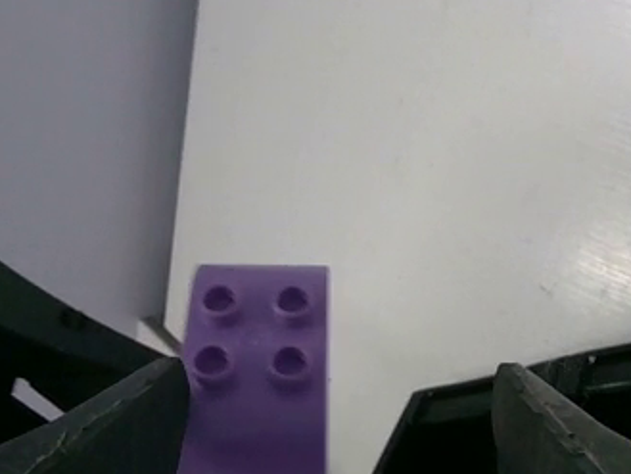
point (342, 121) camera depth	0.550m
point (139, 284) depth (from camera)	0.835m
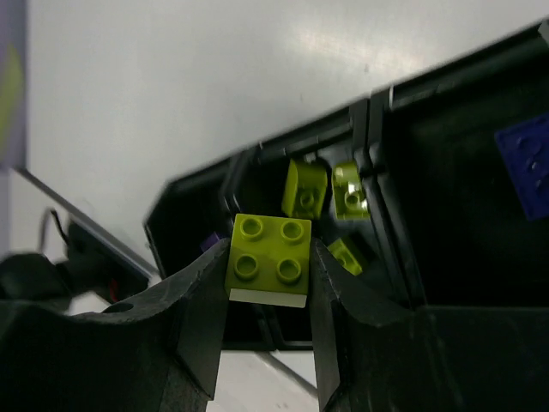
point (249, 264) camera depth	0.127m
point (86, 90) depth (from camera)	0.478m
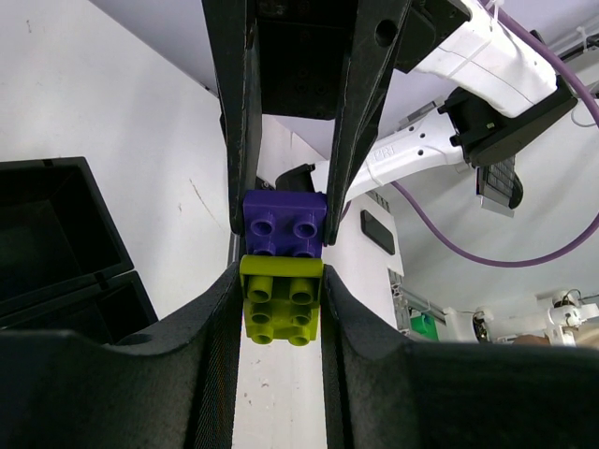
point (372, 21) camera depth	0.125m
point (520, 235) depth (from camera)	1.480m
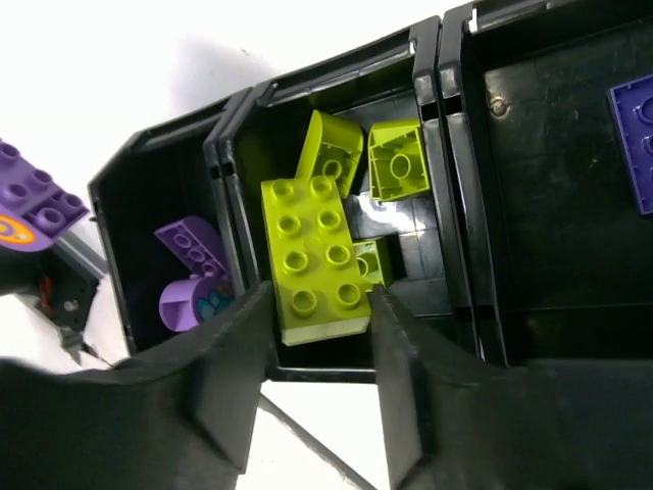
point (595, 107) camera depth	0.203m
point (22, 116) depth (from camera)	0.425m
